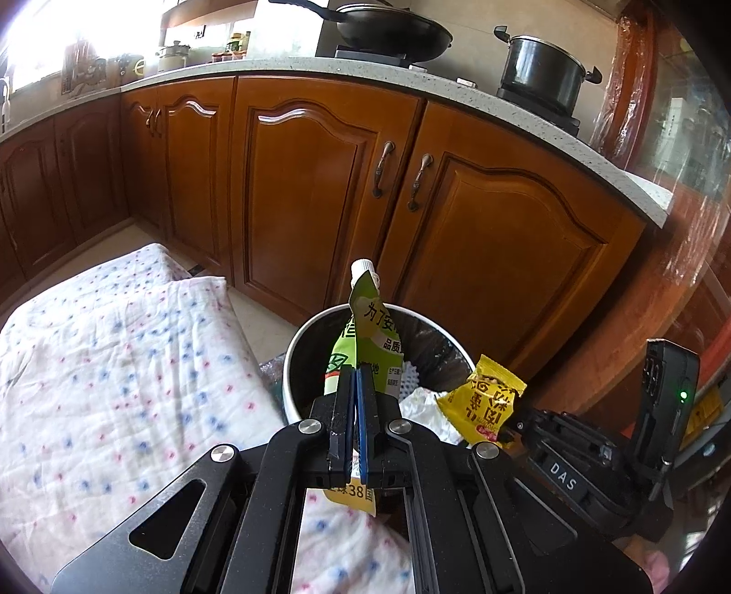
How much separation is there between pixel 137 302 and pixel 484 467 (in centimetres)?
37.2

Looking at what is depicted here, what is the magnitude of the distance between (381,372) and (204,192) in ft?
2.800

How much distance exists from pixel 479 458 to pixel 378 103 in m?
0.520

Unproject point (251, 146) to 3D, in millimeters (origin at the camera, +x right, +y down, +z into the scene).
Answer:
(-243, -373, 579)

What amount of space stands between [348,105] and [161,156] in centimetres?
79.0

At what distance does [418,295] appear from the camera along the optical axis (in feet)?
1.973

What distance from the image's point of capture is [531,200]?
38.2cm

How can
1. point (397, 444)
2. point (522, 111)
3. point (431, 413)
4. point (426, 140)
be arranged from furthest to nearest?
1. point (426, 140)
2. point (522, 111)
3. point (431, 413)
4. point (397, 444)

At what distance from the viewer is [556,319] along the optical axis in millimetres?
459

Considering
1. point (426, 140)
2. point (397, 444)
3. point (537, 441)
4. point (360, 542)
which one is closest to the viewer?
point (397, 444)

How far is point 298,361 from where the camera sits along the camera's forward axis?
0.863 feet

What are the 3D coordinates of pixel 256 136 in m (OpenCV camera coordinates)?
(-0.227, -0.387, 0.559)

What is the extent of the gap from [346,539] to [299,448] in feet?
0.554

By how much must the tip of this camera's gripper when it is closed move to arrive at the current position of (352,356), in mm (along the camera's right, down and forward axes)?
(0, -8, 1)

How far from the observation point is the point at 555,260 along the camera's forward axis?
409 mm

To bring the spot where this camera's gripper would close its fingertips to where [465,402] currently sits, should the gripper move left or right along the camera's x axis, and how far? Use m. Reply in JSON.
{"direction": "right", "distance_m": 0.086}

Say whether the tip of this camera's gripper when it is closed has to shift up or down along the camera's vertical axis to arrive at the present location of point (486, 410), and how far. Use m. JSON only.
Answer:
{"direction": "down", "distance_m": 0.046}

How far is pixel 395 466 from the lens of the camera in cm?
6.7

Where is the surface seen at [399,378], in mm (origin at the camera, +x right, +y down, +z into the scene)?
(27, 44, 153)

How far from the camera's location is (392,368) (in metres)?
0.150

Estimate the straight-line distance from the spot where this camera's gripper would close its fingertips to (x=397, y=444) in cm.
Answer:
5.9

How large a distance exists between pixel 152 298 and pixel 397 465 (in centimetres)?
34.4

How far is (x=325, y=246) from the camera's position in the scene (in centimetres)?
64.2

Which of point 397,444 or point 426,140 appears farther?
point 426,140

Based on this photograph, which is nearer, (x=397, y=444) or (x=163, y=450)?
(x=397, y=444)

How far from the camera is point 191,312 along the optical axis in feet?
0.941

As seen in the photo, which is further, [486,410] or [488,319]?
[488,319]
